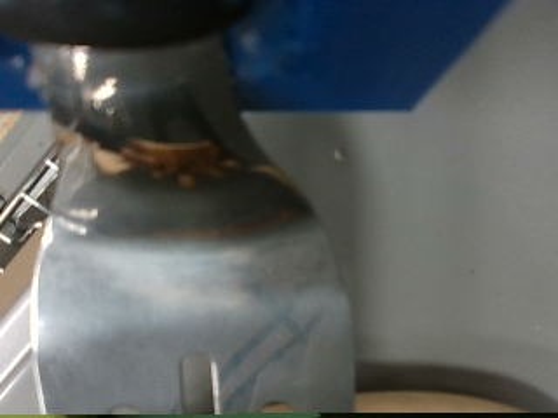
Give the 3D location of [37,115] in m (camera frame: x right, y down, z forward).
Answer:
(-0.128, -0.047, 0.275)

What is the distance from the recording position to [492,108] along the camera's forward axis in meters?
0.115

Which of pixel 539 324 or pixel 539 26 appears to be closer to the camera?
pixel 539 26

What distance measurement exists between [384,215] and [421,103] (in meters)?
0.026

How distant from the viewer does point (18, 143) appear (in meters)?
0.278

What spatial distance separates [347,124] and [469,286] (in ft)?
0.163

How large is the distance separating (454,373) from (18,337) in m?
0.104

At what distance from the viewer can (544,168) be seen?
120 millimetres

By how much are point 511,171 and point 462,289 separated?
3.0cm

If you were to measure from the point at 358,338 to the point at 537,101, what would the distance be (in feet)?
0.220

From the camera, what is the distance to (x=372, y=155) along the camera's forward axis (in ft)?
0.381

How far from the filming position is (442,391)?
0.447 feet

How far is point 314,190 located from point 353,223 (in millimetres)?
12

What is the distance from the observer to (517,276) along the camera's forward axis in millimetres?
128

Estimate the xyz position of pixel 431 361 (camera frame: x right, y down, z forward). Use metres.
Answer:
(0.036, 0.038, 0.133)

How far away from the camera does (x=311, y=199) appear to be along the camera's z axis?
0.118 metres

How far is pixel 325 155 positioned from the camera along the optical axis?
115mm

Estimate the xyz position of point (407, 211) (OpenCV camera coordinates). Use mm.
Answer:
(27, 1, 121)

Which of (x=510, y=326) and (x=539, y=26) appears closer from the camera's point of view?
(x=539, y=26)

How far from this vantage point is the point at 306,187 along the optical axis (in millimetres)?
117
